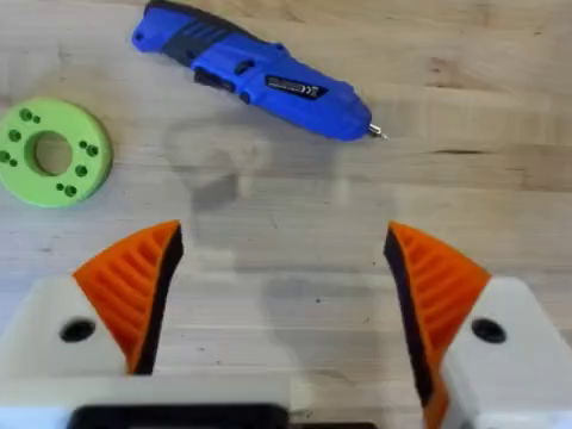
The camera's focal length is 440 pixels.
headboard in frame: nope
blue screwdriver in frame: yep
